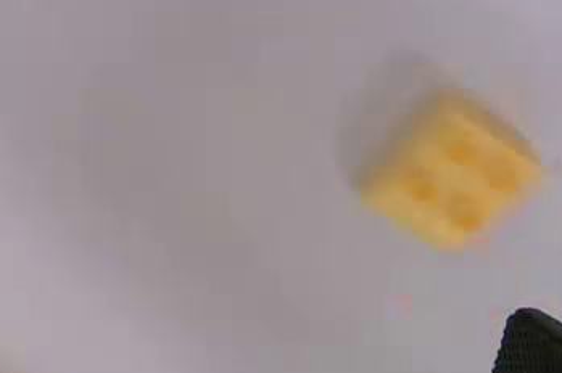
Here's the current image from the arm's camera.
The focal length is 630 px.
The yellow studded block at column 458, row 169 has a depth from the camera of 7 inches.
